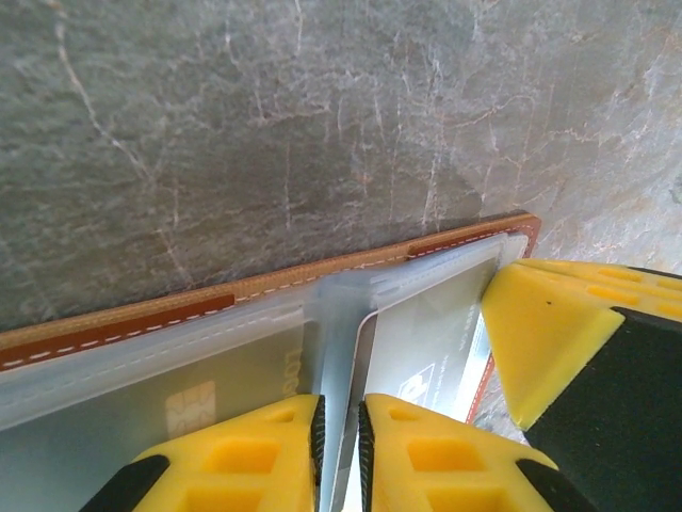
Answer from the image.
| Distance (the chip at (213,395), point (178,107)) | 4.8 cm |
| the chip at (213,395) depth | 7.4 cm |
| point (313,98) camera depth | 6.8 cm |
| point (441,33) to point (440,441) straight line | 7.3 cm |
| camera-to-point (178,107) distance | 5.7 cm |
